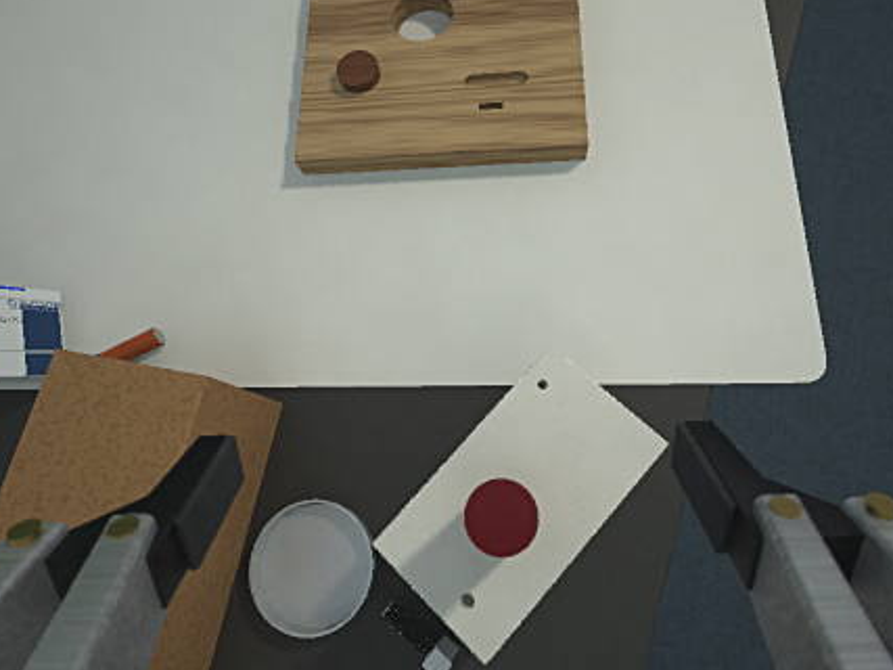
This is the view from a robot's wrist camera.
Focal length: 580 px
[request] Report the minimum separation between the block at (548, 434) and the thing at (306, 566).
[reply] 0.011 metres
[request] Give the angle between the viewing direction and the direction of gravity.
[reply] 17 degrees
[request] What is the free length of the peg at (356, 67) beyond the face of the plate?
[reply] 0.007 metres
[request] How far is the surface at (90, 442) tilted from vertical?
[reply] 90 degrees
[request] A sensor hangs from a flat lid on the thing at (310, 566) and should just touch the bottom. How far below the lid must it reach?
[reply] 0.009 metres
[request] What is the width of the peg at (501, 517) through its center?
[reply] 0.024 metres
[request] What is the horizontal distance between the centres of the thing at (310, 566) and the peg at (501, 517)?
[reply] 0.095 metres
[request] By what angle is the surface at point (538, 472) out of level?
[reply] 0 degrees
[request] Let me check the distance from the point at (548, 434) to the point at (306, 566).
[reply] 0.135 metres
